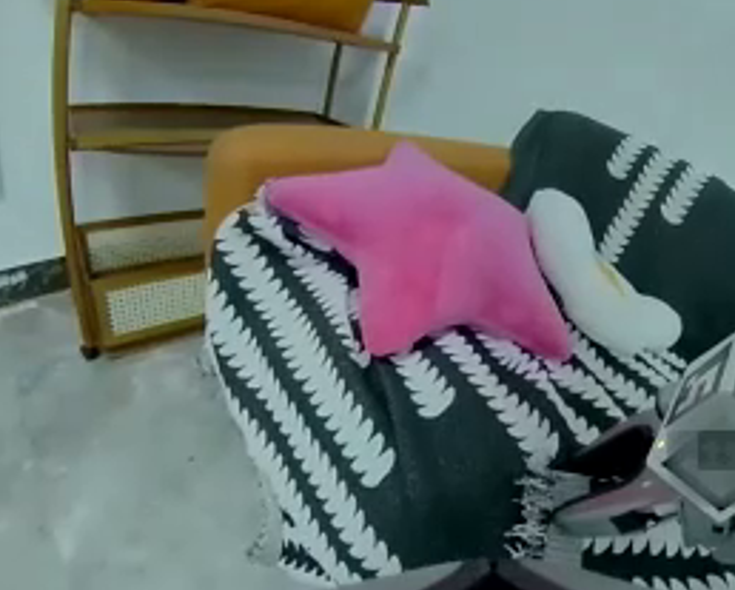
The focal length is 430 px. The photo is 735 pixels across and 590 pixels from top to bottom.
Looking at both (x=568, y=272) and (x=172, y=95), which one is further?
(x=172, y=95)

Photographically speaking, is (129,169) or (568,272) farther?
(129,169)

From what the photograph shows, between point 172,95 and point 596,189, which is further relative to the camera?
point 172,95

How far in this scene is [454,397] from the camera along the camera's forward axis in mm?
395

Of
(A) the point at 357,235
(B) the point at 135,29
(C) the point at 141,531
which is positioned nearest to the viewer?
(A) the point at 357,235

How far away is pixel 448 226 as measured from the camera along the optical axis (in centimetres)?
43.5

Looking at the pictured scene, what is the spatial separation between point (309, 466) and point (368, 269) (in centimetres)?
20.4

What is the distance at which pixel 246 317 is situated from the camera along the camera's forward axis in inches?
19.49

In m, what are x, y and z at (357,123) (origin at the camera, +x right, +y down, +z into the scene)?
(-0.038, -0.477, 1.205)

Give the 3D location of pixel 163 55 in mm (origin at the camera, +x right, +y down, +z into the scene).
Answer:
(-470, -534, 923)

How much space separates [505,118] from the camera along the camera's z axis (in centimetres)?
92.7

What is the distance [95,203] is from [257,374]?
78.5cm

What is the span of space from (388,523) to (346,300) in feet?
0.775

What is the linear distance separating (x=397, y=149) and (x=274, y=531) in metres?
0.576

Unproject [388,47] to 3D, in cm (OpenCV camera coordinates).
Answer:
(2.7, -55.0, 91.8)

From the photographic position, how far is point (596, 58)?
0.736 m

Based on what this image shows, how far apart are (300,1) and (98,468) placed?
86.4 cm

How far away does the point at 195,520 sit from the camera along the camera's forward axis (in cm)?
62.2

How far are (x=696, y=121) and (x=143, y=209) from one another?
1.198m

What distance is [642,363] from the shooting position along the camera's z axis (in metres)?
0.495

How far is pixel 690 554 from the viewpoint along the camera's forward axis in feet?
0.803

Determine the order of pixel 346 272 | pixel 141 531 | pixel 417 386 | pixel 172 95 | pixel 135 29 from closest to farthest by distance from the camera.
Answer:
pixel 417 386 → pixel 346 272 → pixel 141 531 → pixel 135 29 → pixel 172 95

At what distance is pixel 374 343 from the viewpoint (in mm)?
397
